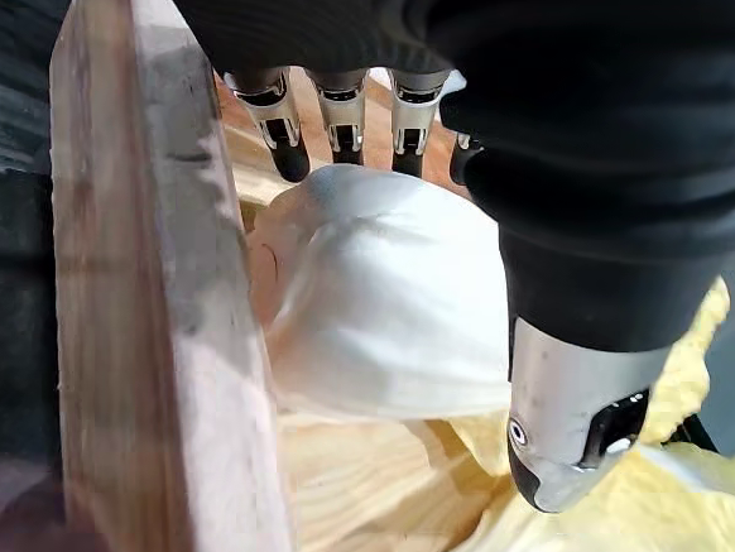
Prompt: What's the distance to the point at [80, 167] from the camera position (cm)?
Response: 15.1 cm

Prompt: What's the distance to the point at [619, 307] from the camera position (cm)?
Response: 6.2 cm

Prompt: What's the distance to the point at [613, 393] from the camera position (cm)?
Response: 7.4 cm

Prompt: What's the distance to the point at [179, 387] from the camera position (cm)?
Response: 9.0 cm

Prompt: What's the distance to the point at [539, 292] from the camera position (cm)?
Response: 6.9 cm

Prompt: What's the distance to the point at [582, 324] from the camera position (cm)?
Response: 6.7 cm

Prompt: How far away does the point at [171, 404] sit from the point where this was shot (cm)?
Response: 9.0 cm

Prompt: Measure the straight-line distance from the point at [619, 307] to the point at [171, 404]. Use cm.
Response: 9.5 cm

